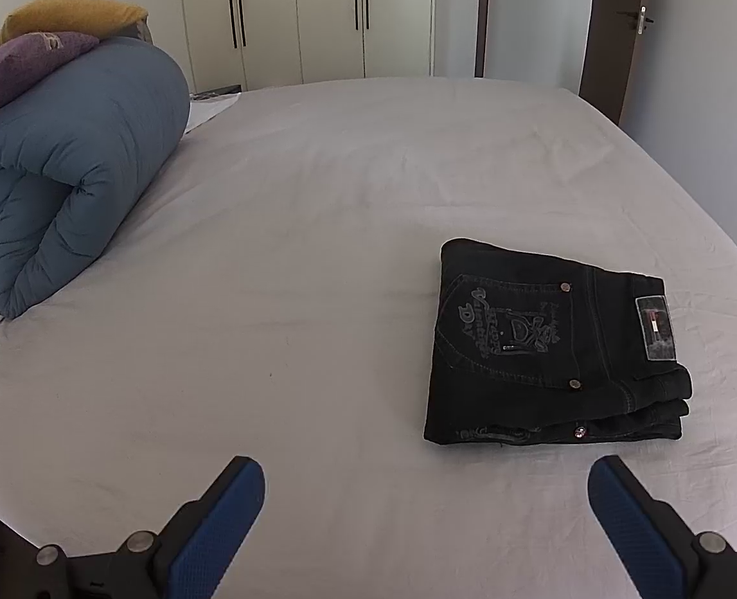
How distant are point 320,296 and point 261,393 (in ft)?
0.48

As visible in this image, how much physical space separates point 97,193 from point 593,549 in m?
0.83

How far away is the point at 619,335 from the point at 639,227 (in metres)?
0.31

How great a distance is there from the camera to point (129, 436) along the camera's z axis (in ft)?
1.16

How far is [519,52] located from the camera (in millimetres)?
2837

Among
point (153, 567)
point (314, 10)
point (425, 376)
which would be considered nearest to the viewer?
point (153, 567)

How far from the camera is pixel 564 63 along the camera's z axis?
2.87m

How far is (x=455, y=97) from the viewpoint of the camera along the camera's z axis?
115.8cm

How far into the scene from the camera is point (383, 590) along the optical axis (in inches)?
9.06

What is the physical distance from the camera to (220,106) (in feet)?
4.49

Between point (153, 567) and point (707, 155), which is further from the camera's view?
point (707, 155)

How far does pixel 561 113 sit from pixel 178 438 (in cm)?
125.8

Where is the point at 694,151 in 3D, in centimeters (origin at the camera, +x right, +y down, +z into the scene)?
(155.9, -80.2, 136.8)

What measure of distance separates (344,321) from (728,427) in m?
0.44

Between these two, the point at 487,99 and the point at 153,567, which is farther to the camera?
the point at 487,99

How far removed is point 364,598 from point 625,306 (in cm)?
37.9

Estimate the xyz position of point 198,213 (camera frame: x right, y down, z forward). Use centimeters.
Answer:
(-32.6, -16.8, 69.5)

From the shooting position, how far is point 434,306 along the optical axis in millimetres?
443

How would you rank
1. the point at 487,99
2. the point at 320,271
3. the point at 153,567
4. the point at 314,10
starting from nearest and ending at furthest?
the point at 153,567 < the point at 320,271 < the point at 487,99 < the point at 314,10

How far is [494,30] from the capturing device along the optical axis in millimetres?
2701

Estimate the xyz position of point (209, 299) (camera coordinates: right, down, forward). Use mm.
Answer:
(-214, -3, 501)

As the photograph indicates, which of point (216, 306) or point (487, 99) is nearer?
point (216, 306)

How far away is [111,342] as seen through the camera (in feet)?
1.52
